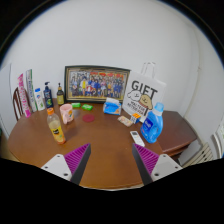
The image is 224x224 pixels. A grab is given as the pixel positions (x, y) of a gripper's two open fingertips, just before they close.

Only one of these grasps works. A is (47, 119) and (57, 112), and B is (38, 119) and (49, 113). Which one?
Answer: A

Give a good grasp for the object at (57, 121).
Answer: [[44, 117], [58, 115]]

